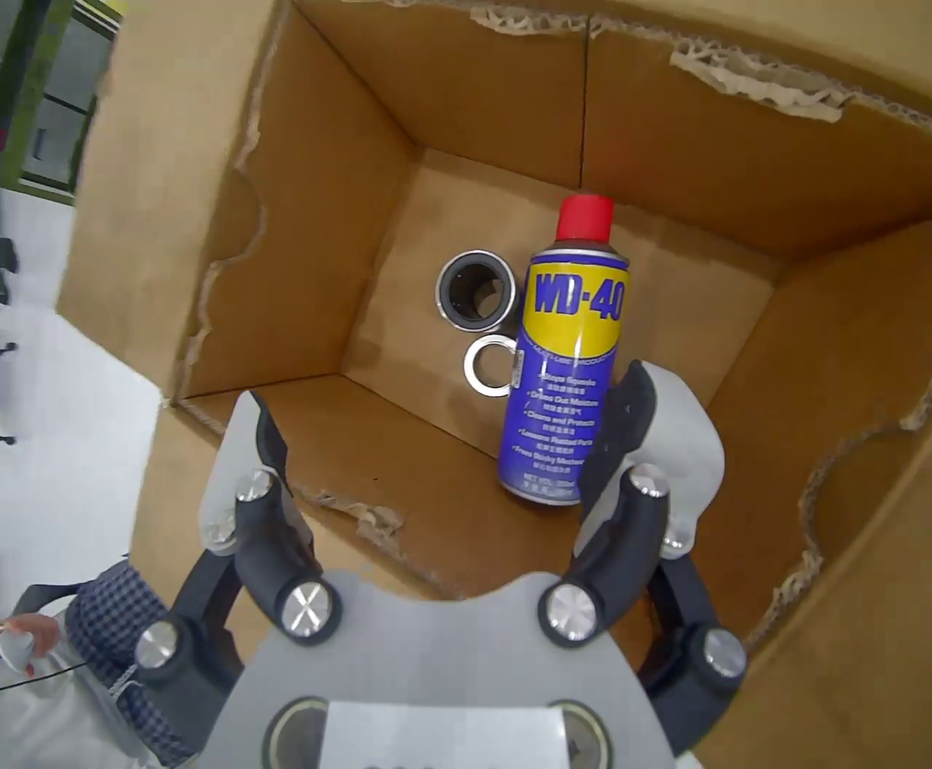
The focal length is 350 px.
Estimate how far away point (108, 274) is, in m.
0.201
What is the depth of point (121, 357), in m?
0.206
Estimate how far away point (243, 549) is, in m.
0.068
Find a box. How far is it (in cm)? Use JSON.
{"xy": [286, 169], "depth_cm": 19.5}
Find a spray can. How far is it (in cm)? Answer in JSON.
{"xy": [577, 281], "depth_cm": 19.8}
